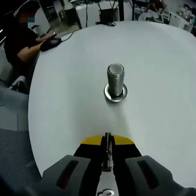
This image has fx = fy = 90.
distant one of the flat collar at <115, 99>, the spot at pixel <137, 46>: The spot at pixel <137, 46>
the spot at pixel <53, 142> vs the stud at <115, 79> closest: The stud at <115, 79>
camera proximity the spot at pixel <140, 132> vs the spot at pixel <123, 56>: The spot at pixel <140, 132>
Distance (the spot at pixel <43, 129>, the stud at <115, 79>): 167 mm
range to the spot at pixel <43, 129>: 145 mm
